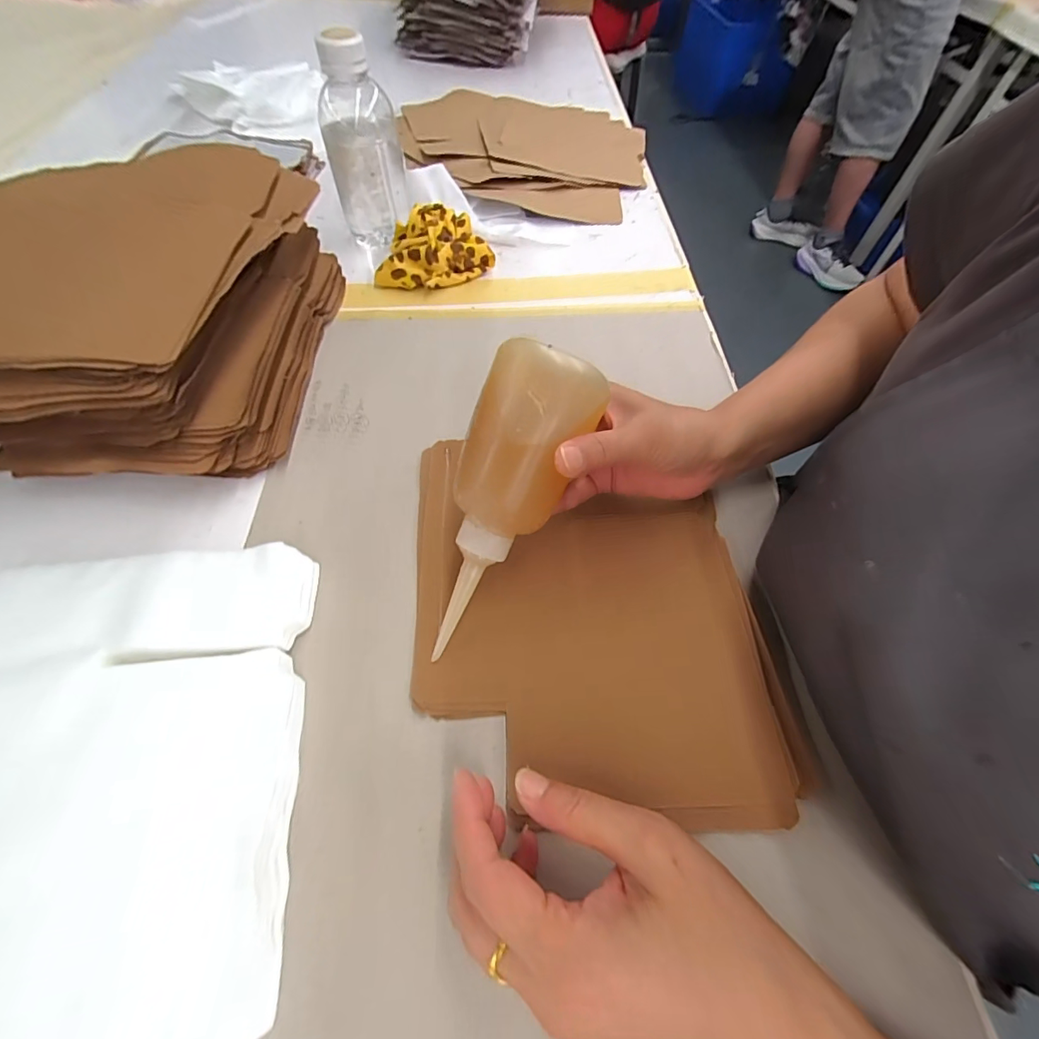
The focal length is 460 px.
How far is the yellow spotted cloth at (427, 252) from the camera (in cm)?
45.2
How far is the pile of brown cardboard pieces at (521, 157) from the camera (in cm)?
63.6
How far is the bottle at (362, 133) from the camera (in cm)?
43.6
